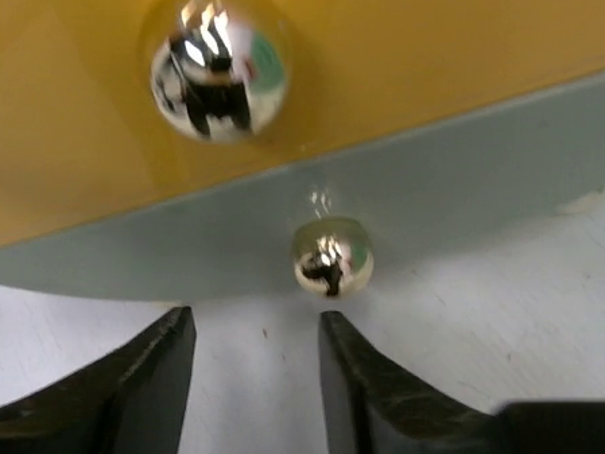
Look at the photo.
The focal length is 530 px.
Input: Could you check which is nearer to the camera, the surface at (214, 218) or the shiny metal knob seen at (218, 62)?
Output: the shiny metal knob seen at (218, 62)
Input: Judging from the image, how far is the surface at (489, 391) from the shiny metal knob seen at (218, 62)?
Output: ~14.3cm
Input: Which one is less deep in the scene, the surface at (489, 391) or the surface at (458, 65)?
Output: the surface at (458, 65)
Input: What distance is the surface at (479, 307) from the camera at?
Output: ~18.7cm
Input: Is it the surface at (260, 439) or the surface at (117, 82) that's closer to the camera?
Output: the surface at (117, 82)
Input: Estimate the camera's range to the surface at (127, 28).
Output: ~8.7cm
